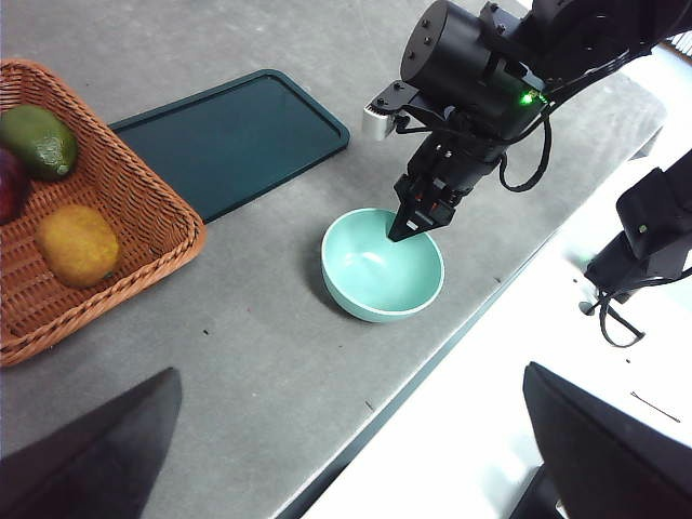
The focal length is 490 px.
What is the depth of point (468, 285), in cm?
53.7
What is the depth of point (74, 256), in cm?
39.0
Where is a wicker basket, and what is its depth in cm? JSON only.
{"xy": [142, 216], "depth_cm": 45.0}
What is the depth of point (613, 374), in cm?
50.6
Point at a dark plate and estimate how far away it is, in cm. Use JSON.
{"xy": [228, 134], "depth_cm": 57.6}
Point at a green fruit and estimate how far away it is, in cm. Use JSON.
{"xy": [40, 142], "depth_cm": 43.7}
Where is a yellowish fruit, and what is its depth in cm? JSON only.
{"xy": [79, 244], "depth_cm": 39.3}
